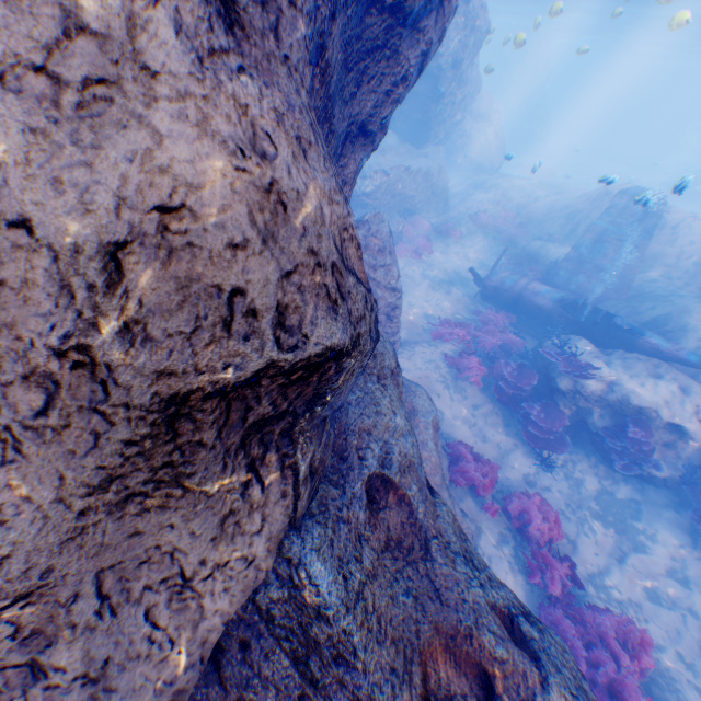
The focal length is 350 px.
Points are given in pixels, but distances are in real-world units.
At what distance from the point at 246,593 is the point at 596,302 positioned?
1493 cm

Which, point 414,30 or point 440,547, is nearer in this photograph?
point 440,547

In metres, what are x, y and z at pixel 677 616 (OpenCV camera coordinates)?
(6.92, 5.62, 7.42)

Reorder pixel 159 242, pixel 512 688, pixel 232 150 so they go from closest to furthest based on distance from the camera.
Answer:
pixel 159 242 → pixel 232 150 → pixel 512 688

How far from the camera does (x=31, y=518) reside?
1908 mm

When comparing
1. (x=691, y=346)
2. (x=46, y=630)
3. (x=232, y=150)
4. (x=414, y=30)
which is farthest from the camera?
(x=691, y=346)

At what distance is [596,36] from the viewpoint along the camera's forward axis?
142 feet

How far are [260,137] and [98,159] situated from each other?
2.75 feet

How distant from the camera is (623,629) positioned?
6.43 m

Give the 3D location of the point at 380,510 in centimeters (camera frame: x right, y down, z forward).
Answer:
(29, 154, 336)

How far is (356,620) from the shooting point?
2.56 metres

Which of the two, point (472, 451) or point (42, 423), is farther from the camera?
point (472, 451)

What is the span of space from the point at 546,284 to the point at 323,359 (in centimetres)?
1457

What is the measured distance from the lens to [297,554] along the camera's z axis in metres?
2.67

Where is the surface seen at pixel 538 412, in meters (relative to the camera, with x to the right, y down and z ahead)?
(5.34, 1.76, 9.97)

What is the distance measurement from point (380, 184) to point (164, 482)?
16.4 m

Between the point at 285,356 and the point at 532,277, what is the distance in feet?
48.7

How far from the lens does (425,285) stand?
51.1 ft

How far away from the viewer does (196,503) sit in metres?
2.27

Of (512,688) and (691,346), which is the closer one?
(512,688)

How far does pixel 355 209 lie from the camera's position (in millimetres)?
17578

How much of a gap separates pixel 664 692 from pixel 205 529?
8.93 m

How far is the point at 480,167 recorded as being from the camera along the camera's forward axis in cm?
2558
